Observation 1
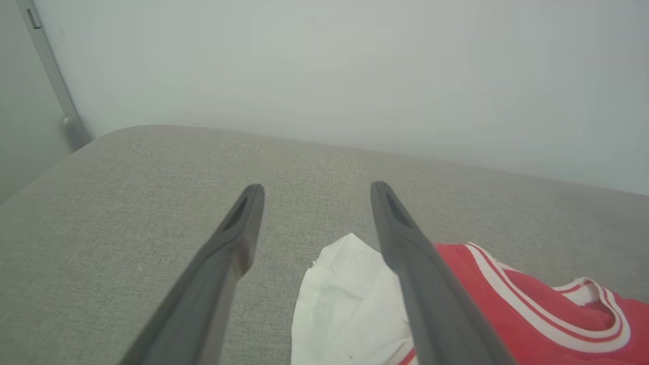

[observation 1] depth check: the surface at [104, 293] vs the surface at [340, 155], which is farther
The surface at [340, 155].
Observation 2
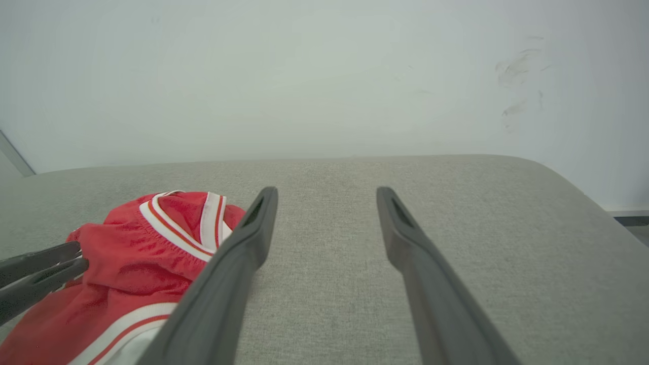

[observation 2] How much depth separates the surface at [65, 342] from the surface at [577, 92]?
Around 335 millimetres.
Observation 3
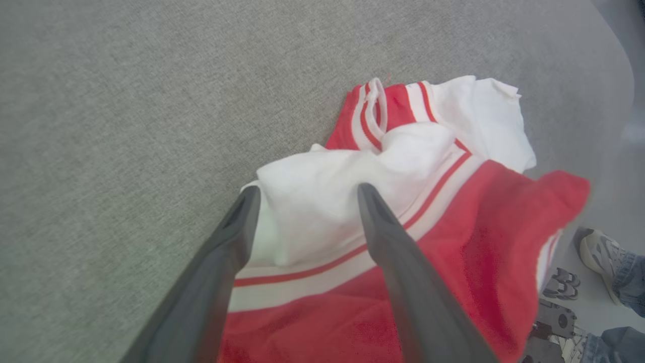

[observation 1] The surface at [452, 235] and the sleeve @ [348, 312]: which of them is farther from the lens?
The surface at [452, 235].
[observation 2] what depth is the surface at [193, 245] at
Around 208 millimetres.
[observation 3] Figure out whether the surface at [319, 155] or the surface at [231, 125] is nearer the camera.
The surface at [319, 155].
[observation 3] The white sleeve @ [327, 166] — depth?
Around 111 millimetres.
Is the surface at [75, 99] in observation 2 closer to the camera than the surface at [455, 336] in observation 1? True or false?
False.
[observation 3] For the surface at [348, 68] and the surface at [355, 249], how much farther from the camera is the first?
Around 54 millimetres.
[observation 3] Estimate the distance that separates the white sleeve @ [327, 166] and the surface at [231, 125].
Around 73 millimetres.
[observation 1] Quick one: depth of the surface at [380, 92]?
Around 547 millimetres.
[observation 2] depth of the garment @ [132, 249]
Around 183 millimetres.
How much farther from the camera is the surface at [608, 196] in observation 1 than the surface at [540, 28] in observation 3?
168 millimetres.
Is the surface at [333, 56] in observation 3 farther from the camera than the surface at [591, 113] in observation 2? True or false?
False.
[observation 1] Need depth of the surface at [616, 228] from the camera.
Around 349 millimetres.
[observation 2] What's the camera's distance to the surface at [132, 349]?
Around 156 millimetres.
